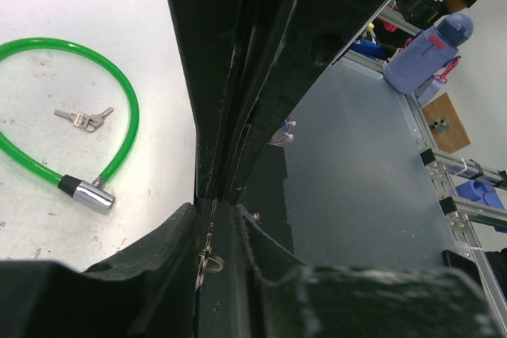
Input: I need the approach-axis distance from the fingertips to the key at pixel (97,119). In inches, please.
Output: 8.6 in along the approach axis.
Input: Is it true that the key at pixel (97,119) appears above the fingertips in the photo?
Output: Yes.
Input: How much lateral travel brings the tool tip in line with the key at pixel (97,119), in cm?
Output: For the key at pixel (97,119): 16.0 cm left.
